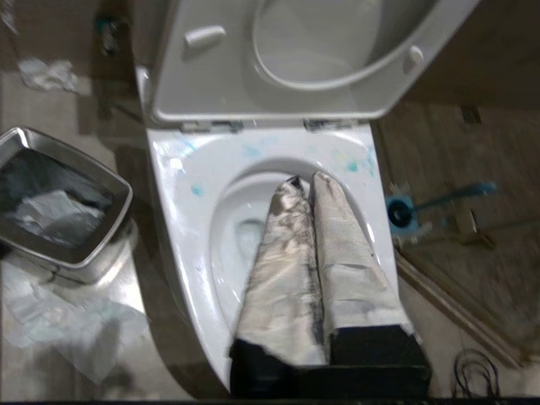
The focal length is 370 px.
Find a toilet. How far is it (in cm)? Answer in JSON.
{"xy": [272, 80], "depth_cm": 51.4}
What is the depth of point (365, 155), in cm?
67.9
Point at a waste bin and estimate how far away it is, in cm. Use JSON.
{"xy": [39, 196], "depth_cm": 70.8}
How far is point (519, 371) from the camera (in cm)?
107.3
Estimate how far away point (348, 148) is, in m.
0.668
